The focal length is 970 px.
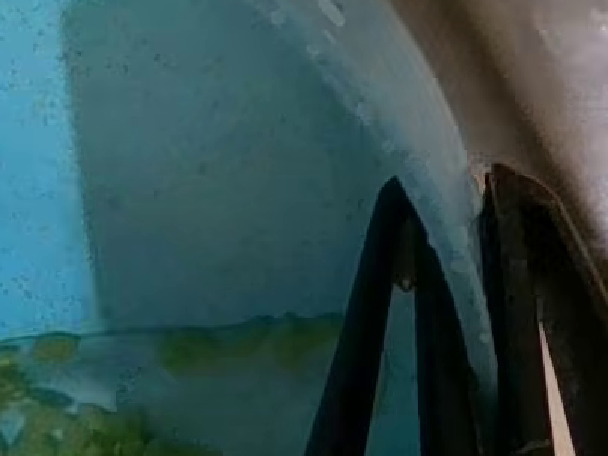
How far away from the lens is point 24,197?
6.61 inches

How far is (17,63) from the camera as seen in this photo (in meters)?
0.154

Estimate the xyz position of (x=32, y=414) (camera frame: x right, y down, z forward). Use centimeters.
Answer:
(-4.8, 3.3, 17.5)

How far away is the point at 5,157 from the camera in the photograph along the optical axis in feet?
0.539

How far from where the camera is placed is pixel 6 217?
0.557ft

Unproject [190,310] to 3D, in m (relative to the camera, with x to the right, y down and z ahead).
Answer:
(-0.020, 0.015, 0.172)

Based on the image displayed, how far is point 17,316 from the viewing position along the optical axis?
17.7 centimetres

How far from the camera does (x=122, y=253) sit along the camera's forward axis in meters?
0.170

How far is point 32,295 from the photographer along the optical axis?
0.175 meters

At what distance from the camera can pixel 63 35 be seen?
0.151m

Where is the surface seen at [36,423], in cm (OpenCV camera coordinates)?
(-4.7, 3.5, 17.5)

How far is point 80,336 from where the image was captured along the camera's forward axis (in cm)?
17.7
